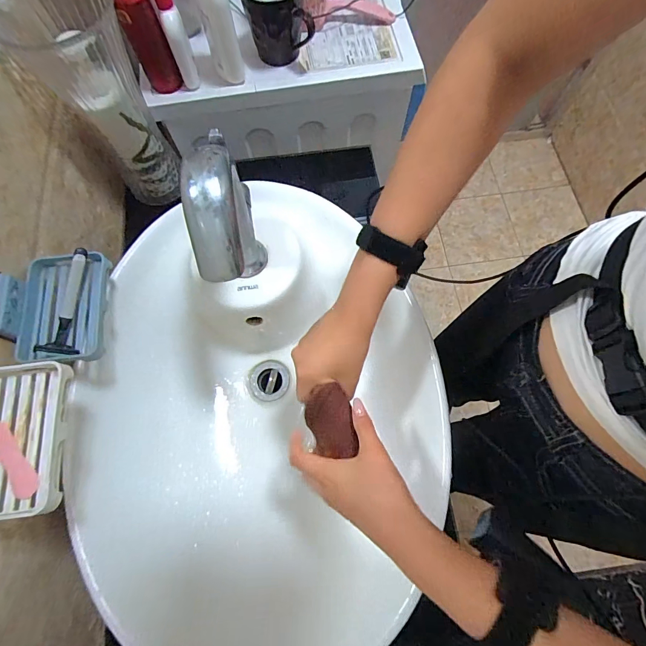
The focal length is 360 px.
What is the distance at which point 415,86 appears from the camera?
0.62 m

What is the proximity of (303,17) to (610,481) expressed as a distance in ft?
2.20

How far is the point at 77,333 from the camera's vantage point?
399 mm

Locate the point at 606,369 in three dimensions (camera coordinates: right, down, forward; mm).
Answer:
(219, 36, 281)

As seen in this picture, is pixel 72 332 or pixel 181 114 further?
pixel 181 114

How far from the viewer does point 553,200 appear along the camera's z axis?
1463 mm

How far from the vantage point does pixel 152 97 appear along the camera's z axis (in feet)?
1.91

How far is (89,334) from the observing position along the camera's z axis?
1.300 feet

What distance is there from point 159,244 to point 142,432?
0.25 m

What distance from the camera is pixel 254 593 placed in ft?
1.35

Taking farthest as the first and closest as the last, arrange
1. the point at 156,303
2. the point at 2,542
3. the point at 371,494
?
the point at 156,303, the point at 2,542, the point at 371,494

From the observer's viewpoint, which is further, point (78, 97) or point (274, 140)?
point (274, 140)

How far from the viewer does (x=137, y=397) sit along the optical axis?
48.1cm

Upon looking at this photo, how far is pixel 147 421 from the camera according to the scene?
483 mm

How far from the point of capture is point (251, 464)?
0.52 m

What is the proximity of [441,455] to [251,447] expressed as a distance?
0.27 meters

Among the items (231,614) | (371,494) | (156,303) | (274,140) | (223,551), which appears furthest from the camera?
(274,140)

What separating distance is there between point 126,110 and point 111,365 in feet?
1.16

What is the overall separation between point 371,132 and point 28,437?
699mm

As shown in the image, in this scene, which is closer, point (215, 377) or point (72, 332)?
point (72, 332)

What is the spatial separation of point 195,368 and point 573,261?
1.577ft

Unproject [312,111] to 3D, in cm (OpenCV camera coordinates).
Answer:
(-1.9, -37.6, 64.7)

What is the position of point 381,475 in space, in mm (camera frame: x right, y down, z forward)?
(47, 122, 291)
